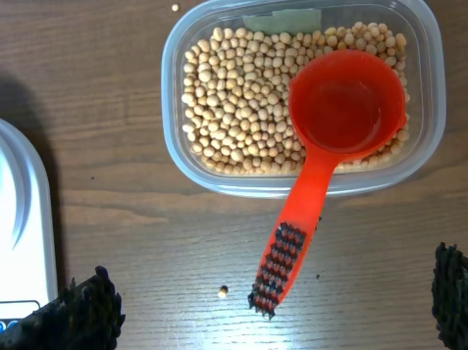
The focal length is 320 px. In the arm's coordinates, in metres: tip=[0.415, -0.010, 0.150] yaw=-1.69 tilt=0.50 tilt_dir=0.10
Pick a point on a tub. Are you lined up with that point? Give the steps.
Tub: pixel (426, 59)
Going straight down, the gripper lands at: (280, 248)
Offset right in the picture: about 0.080 m
Offset up in the picture: about 0.104 m
Picture right, in the arm's axes = (cos(yaw), sin(yaw)) = (cos(-1.69), sin(-1.69)) = (-0.119, -0.993)
Picture up, in the arm's axes = (-sin(yaw), cos(yaw)) = (0.993, -0.119)
Move = offset right * picture right + offset up * picture up = 0.080 * (-0.119, -0.993) + 0.104 * (0.993, -0.119) = (0.094, -0.092) m
New position = tip + move = (0.415, -0.010) + (0.094, -0.092) = (0.509, -0.102) m
Length of the move = sqrt(0.094^2 + (-0.092)^2) = 0.132 m
Lined up (within 0.02 m)? 0.132 >= 0.02, so no
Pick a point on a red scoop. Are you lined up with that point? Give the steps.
Red scoop: pixel (345, 103)
Going straight down, the gripper lands at: (280, 248)
Offset right in the picture: about 0.037 m
Offset up in the picture: about 0.084 m
Picture right, in the arm's axes = (cos(yaw), sin(yaw)) = (cos(-1.69), sin(-1.69)) = (-0.119, -0.993)
Picture up, in the arm's axes = (-sin(yaw), cos(yaw)) = (0.993, -0.119)
Move = offset right * picture right + offset up * picture up = 0.037 * (-0.119, -0.993) + 0.084 * (0.993, -0.119) = (0.079, -0.047) m
New position = tip + move = (0.415, -0.010) + (0.079, -0.047) = (0.494, -0.057) m
Length of the move = sqrt(0.079^2 + (-0.047)^2) = 0.092 m
Lined up (within 0.02 m)? 0.092 >= 0.02, so no
